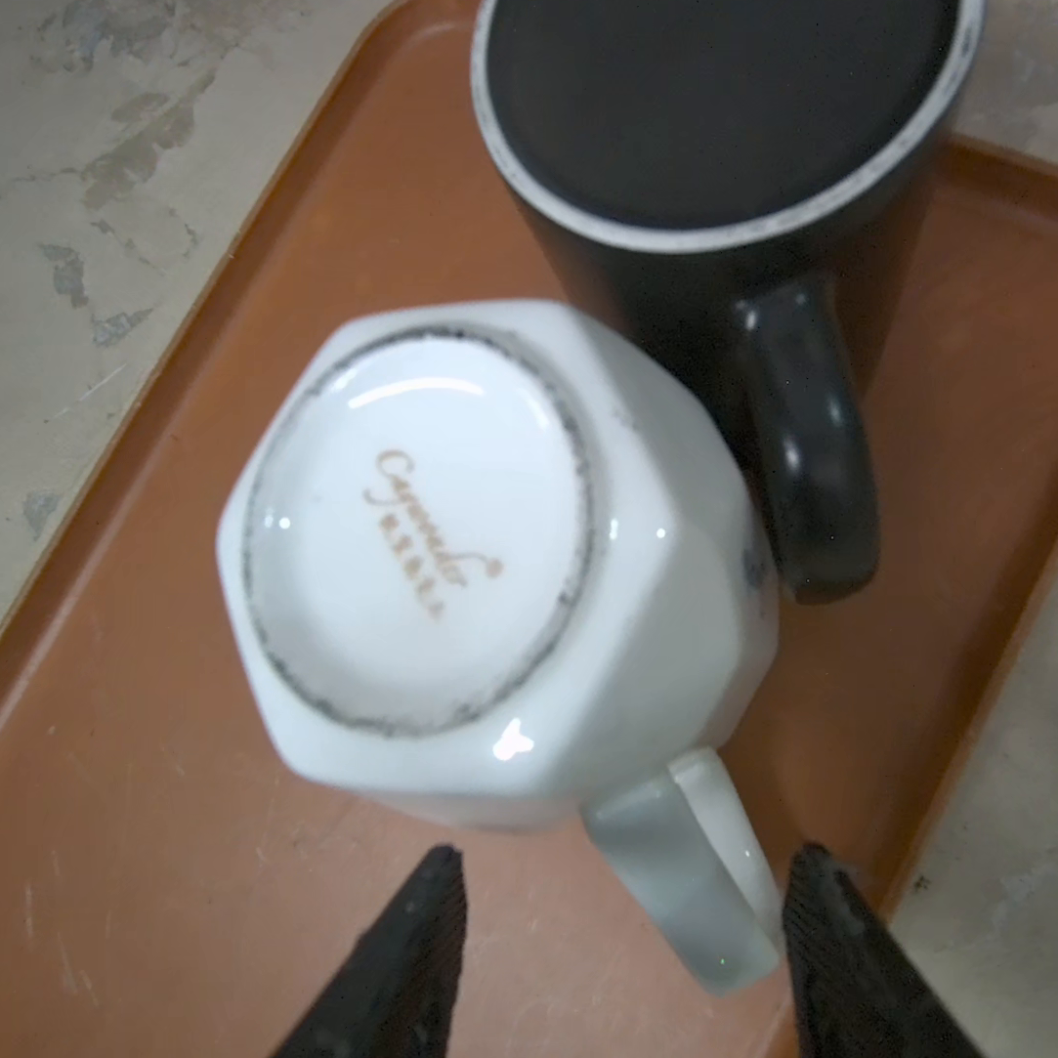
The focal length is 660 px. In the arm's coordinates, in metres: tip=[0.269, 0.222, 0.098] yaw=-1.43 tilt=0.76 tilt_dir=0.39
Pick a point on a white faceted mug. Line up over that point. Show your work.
White faceted mug: pixel (472, 547)
Where the gripper would land: (693, 808)
Offset right in the image ≈ -0.010 m
Offset up in the image ≈ 0.041 m
Image right, in the arm's axes = (cos(yaw), sin(yaw)) = (cos(-1.43), sin(-1.43)) = (0.140, -0.990)
Image up, in the arm's axes = (-sin(yaw), cos(yaw)) = (0.990, 0.140)
Move = offset right × image right + offset up × image up = -0.010 × (0.140, -0.990) + 0.041 × (0.990, 0.140) = (0.039, 0.016) m
Goal = tip + move = (0.269, 0.222) + (0.039, 0.016) = (0.308, 0.238) m
Length of the move = √(0.039² + 0.016²) = 0.042 m
Lined up to begin with (within 0.02 m)? 0.042 ≥ 0.02, so no
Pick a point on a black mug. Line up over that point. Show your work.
Black mug: pixel (713, 91)
Where the gripper would land: (693, 808)
Offset right in the image ≈ 0.020 m
Offset up in the image ≈ 0.108 m
Image right, in the arm's axes = (cos(yaw), sin(yaw)) = (cos(-1.43), sin(-1.43)) = (0.140, -0.990)
Image up, in the arm's axes = (-sin(yaw), cos(yaw)) = (0.990, 0.140)
Move = offset right × image right + offset up × image up = 0.020 × (0.140, -0.990) + 0.108 × (0.990, 0.140) = (0.110, -0.005) m
Goal = tip + move = (0.269, 0.222) + (0.110, -0.005) = (0.379, 0.217) m
Length of the move = √(0.110² + (-0.005)²) = 0.110 m
Lined up to begin with (within 0.02 m)? 0.110 ≥ 0.02, so no
